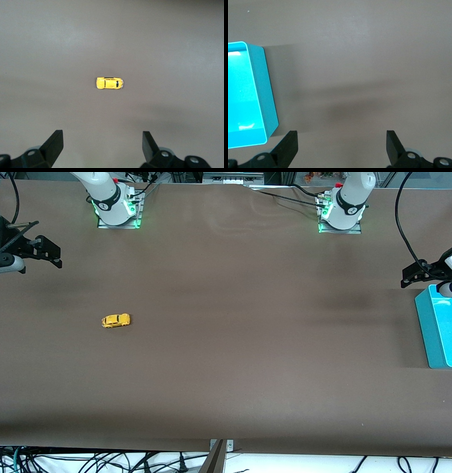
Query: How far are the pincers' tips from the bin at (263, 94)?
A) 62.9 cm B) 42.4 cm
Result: B
